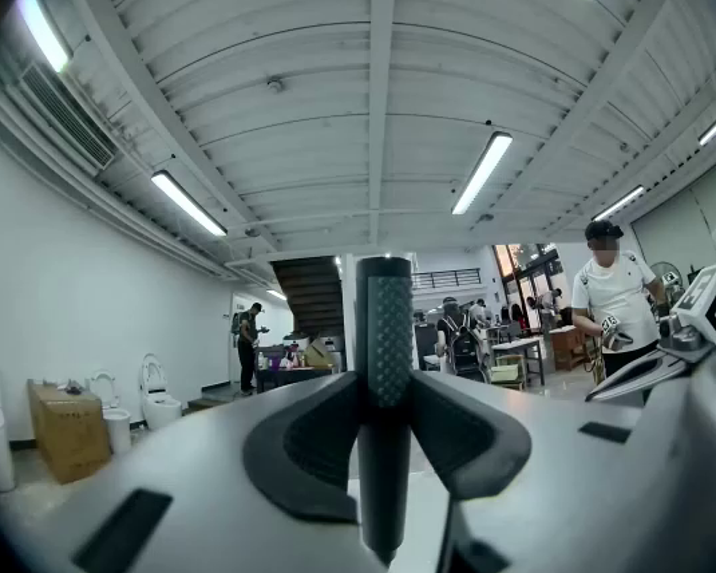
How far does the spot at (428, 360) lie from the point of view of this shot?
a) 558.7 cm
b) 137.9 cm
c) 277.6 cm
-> c
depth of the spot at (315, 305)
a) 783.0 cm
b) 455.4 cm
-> b
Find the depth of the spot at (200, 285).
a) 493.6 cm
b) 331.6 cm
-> b
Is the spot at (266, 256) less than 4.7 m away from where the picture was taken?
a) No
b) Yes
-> b
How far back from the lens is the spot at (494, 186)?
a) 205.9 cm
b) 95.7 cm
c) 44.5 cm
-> a
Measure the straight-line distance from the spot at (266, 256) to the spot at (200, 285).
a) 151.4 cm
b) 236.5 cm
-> a
